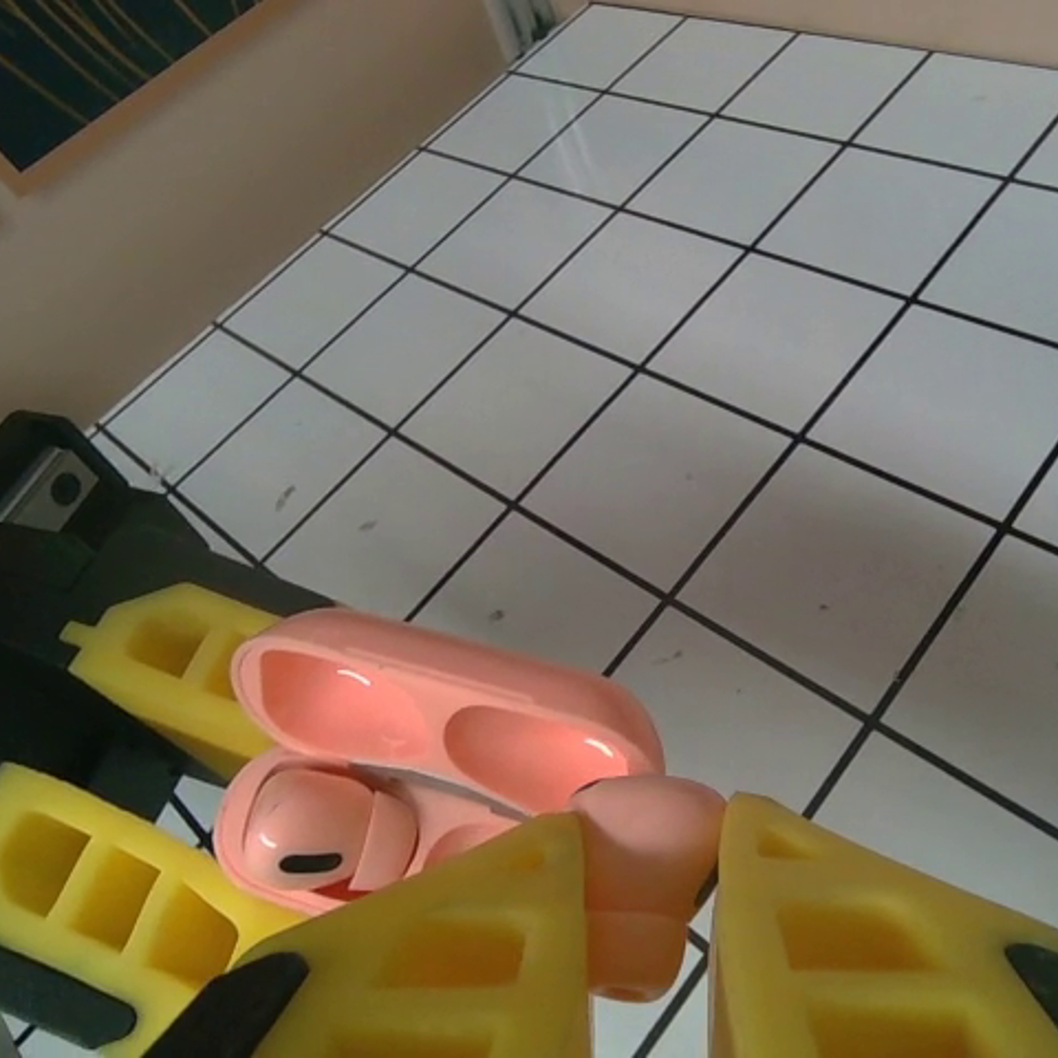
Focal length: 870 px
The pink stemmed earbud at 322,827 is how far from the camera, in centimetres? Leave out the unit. 11.1
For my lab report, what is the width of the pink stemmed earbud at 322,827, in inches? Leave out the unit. 0.6
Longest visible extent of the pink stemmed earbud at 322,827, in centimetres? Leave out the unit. 2.1
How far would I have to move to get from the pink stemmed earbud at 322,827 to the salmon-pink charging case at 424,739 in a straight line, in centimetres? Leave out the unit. 1.7
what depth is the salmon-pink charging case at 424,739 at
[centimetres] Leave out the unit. 11.3
